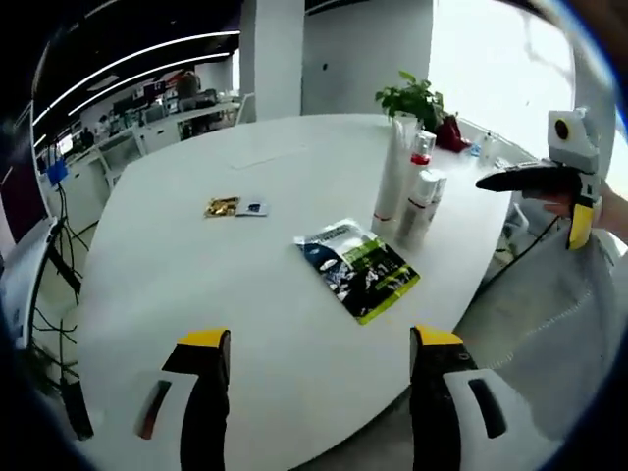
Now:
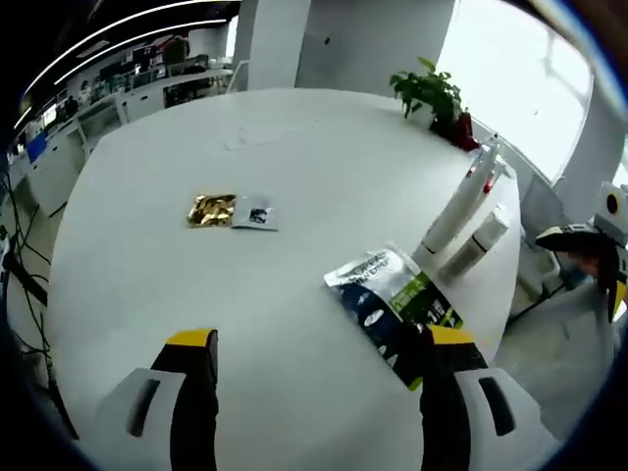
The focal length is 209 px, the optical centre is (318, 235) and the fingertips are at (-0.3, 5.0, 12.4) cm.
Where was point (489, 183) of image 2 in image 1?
[422, 156]
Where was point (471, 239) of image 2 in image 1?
[407, 201]
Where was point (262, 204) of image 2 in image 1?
[258, 201]
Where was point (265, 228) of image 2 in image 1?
[258, 214]
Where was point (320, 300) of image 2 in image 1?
[288, 255]
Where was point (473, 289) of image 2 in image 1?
[435, 254]
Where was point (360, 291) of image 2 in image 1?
[318, 246]
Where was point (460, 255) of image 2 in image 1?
[404, 217]
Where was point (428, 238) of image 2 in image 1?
[376, 208]
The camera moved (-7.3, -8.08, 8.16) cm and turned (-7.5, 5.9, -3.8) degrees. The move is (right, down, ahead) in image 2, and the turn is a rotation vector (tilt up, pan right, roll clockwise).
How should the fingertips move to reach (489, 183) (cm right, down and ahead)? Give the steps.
Same point in image 1: (422, 156)
Lens distortion: too large to triangulate
Depth ≈ 18.8 cm
Right of the camera ≈ 21.1 cm
Down from the camera ≈ -6.4 cm
Offset = (right, down, depth) - fingertips = (21.1, -6.4, 18.8) - (-0.3, 5.0, 12.4) = (21.4, -11.4, 6.4) cm
Between the fingers? no
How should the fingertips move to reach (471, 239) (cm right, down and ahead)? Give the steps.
Same point in image 1: (407, 201)
Lens distortion: too large to triangulate
Depth ≈ 19.0 cm
Right of the camera ≈ 17.3 cm
Down from the camera ≈ 0.5 cm
Offset = (right, down, depth) - fingertips = (17.3, 0.5, 19.0) - (-0.3, 5.0, 12.4) = (17.6, -4.5, 6.6) cm
Between the fingers? no
